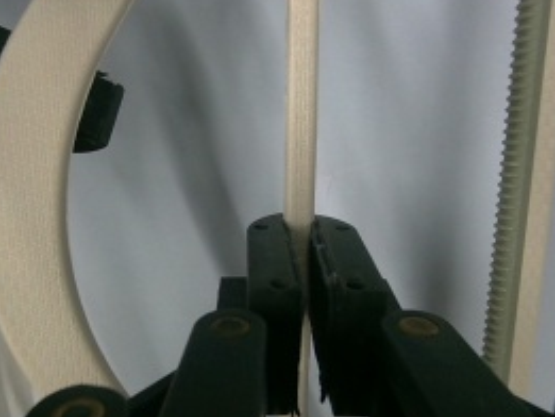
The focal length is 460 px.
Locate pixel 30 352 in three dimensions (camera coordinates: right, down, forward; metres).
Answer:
(-0.046, 0.027, 0.084)

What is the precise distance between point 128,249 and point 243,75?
0.075 m

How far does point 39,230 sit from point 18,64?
2.9 cm

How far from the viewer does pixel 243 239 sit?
159 mm

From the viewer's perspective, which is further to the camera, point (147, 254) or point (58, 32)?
point (147, 254)

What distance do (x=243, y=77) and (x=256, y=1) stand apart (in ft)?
0.077

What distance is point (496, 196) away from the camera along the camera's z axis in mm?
140

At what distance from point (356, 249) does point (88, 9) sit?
0.206 ft

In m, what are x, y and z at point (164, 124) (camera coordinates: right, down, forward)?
(-0.039, -0.029, 0.160)

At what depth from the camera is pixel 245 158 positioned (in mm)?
155

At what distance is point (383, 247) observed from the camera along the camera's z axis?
0.488ft

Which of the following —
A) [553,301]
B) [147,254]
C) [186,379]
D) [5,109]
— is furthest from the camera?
[147,254]

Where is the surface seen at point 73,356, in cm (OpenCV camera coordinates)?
(-3.9, 2.8, 8.6)

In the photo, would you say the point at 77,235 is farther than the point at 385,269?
Yes

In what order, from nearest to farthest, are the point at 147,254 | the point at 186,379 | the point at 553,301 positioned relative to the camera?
1. the point at 186,379
2. the point at 553,301
3. the point at 147,254

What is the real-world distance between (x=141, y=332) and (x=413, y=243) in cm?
10.5

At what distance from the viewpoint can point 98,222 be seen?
17.0cm

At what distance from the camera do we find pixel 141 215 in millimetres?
166

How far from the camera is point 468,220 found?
14.2cm

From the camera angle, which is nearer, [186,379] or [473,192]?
[186,379]

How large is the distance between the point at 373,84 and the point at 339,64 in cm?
1.2

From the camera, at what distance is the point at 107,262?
6.76 inches

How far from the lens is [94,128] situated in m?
0.109
